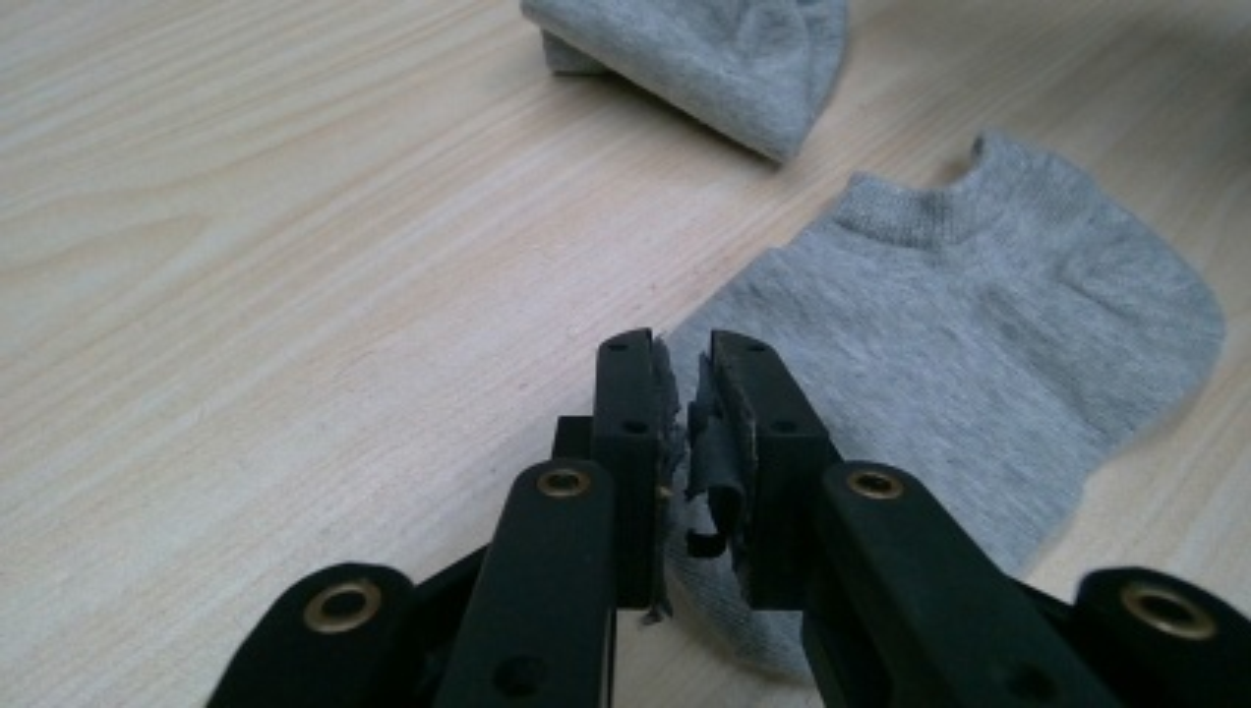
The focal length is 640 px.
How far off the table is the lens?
12.2 cm
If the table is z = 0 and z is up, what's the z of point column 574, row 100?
0.0 cm
